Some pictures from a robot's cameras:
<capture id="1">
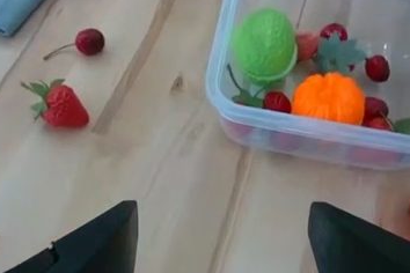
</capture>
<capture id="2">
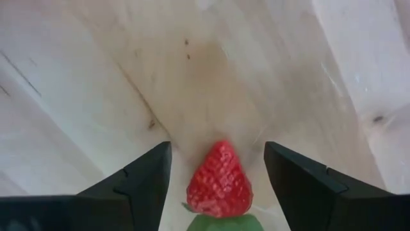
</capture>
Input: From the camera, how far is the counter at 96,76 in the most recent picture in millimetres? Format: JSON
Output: {"answer_mm": 99}
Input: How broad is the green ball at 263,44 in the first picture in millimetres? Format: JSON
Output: {"answer_mm": 55}
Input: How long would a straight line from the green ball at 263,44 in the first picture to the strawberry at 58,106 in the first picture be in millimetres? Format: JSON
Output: {"answer_mm": 159}
